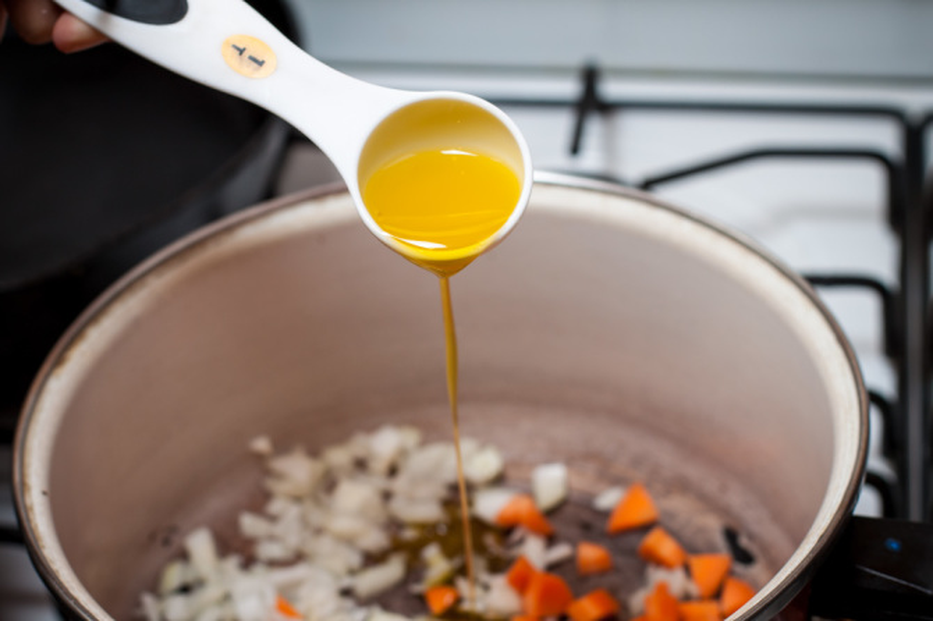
Compute the real length of the diced carrot at (524,515). -> about 1.5 centimetres
